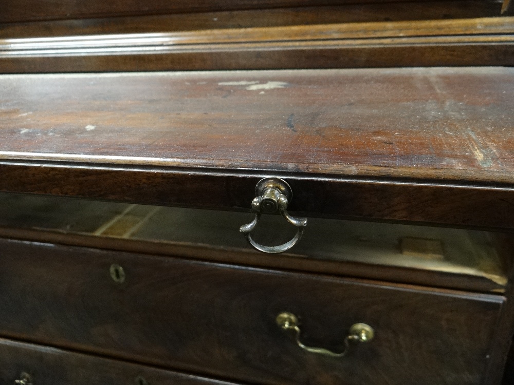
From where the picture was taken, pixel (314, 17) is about 33.9 inches away.
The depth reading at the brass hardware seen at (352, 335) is 23.4 inches.
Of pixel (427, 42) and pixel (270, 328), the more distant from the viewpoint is pixel (427, 42).
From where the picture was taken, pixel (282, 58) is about 34.1 inches away.
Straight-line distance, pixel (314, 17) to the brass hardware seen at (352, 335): 20.9 inches.
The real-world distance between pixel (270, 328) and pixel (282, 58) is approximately 18.0 inches.
